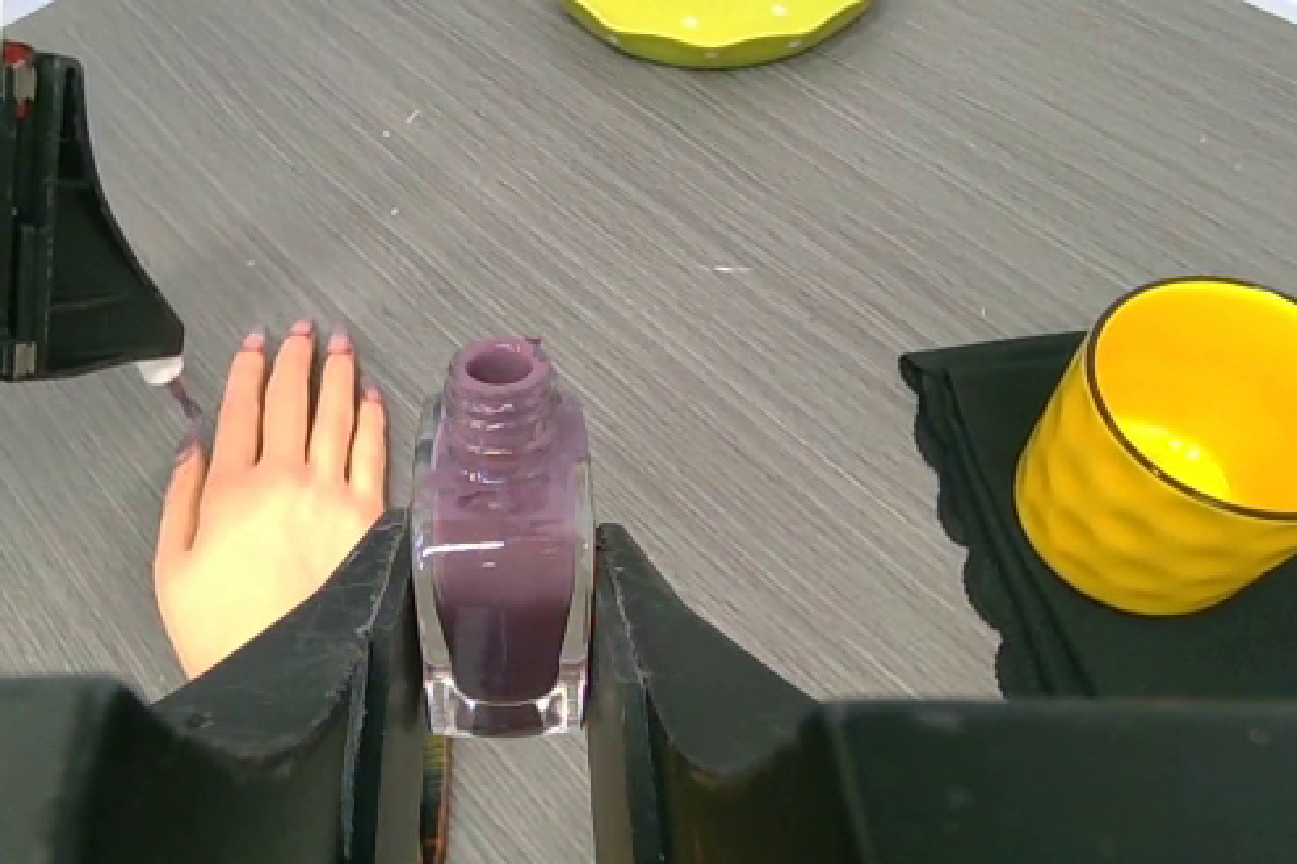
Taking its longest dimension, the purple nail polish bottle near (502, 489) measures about 47 mm.
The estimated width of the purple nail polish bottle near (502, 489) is 20 mm.
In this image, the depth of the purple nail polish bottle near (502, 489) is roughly 113 mm.
